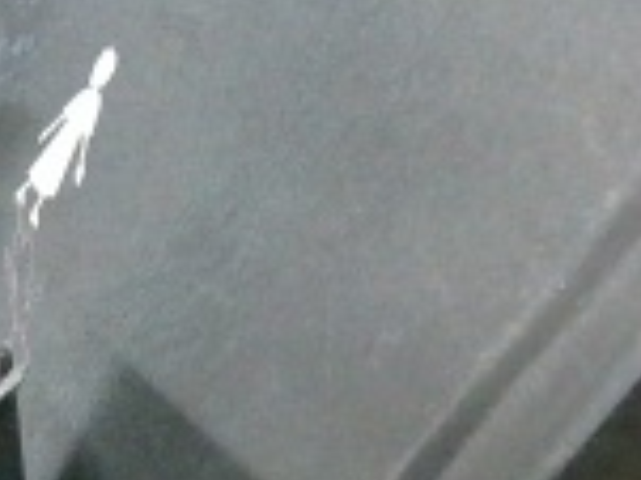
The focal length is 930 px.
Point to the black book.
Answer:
(524, 146)

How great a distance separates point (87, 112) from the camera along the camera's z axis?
0.12m

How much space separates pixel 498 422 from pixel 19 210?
6.8cm

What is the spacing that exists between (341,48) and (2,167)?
0.06m

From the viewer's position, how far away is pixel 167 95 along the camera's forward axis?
3.79 inches

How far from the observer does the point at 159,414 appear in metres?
0.09

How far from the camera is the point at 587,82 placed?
7.0 centimetres

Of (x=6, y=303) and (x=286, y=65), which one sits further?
(x=6, y=303)

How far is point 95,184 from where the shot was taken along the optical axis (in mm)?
102

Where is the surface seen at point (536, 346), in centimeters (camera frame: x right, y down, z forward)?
(1.6, 0.8, 6.6)

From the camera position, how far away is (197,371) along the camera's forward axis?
0.09 meters

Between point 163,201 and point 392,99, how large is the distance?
2.8 cm

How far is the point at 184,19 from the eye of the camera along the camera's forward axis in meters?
0.10

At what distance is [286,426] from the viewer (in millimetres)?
78

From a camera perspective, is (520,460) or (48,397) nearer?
(520,460)

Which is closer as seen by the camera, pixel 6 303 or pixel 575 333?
pixel 575 333

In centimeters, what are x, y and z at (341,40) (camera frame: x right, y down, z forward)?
(0.2, -1.7, 8.0)
